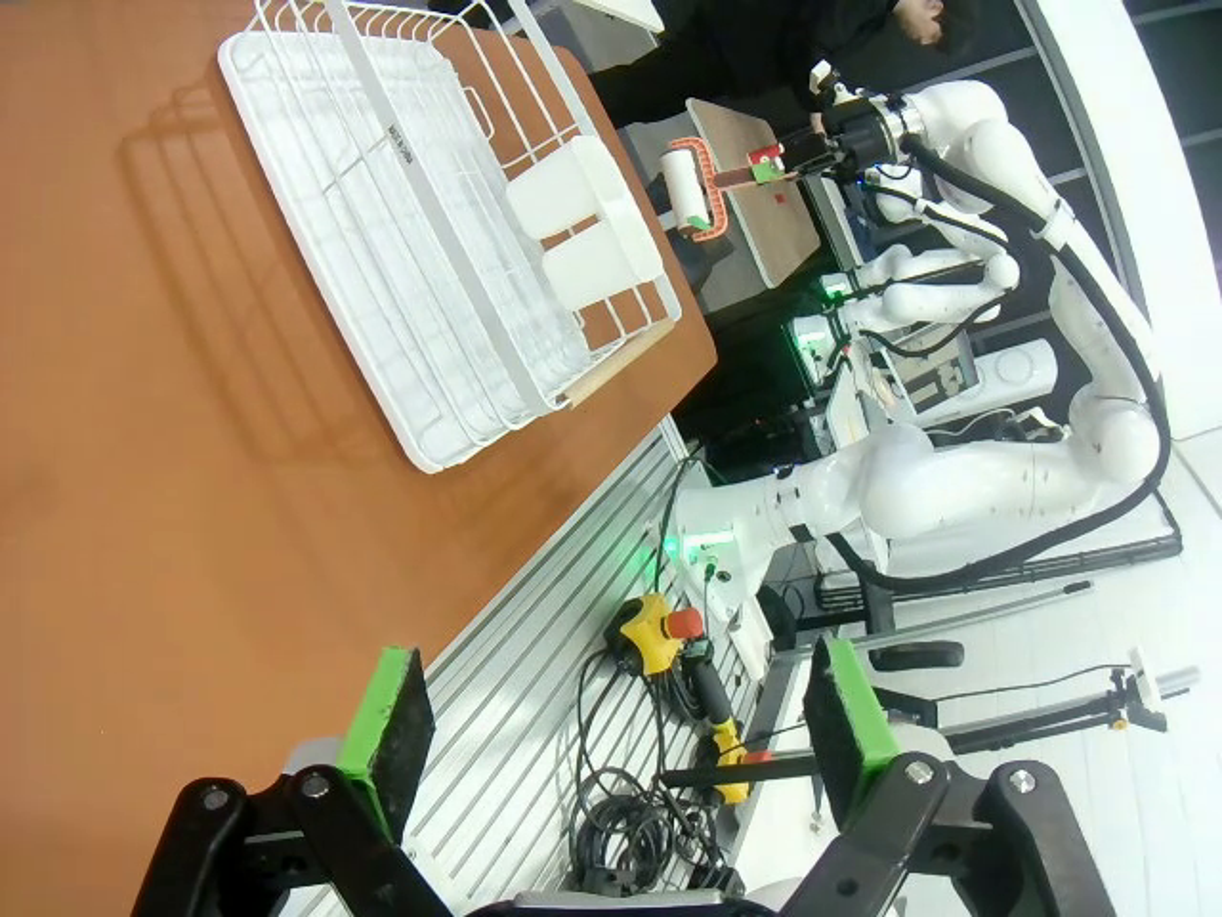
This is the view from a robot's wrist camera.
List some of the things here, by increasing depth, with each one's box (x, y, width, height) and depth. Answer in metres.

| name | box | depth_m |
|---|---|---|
| wooden table | [0, 0, 714, 915] | 0.367 |
| white plastic cup holder | [506, 136, 124, 105] | 0.629 |
| white plastic cup holder | [542, 199, 121, 112] | 0.650 |
| white wire dish rack | [218, 0, 462, 472] | 0.712 |
| wooden table | [687, 99, 134, 189] | 2.136 |

